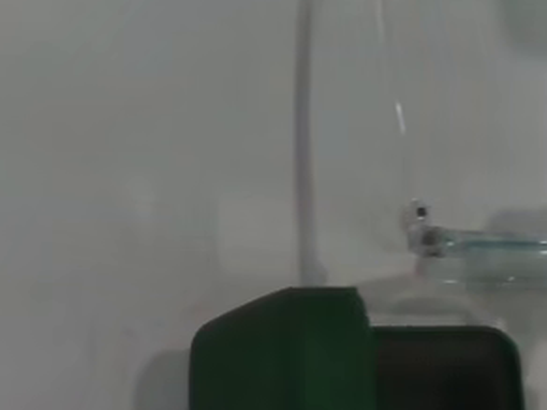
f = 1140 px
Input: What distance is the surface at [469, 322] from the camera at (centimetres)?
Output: 30.0 centimetres
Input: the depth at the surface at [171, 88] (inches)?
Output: 11.9 inches
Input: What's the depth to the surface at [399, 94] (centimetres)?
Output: 30.9 centimetres
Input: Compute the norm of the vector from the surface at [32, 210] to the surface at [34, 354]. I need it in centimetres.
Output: 3.7 centimetres
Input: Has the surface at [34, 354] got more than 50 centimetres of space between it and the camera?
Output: no
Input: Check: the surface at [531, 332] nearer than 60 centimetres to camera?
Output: yes
